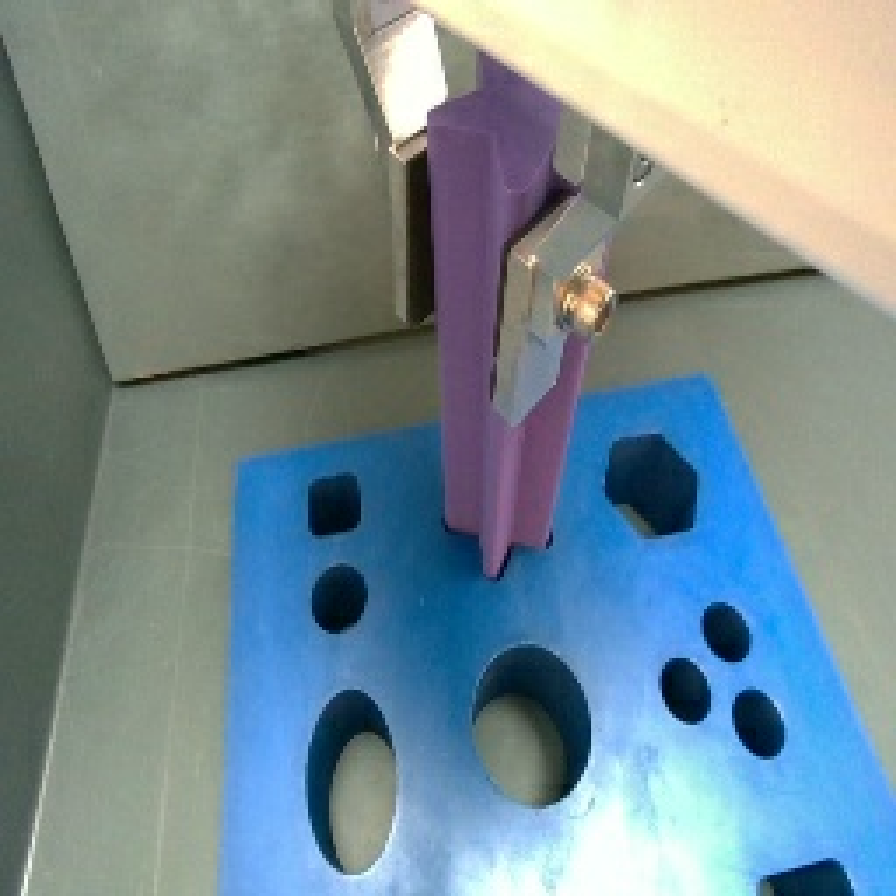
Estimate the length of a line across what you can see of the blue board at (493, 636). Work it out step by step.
Real size ≈ 23.1 cm
Edges: (232, 636), (820, 636)
Size in pixels = 820 - 232 = 588 px
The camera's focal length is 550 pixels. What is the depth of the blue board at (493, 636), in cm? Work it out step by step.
Depth = focal length · real size / size in pixels = 550 · 23.1 / 588 = 21.6 cm
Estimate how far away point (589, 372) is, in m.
0.334
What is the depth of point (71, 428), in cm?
29.4
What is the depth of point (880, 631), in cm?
26.2
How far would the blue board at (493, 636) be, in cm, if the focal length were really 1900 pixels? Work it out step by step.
Depth = focal length · real size / size in pixels = 1900 · 23.1 / 588 = 74.6 cm
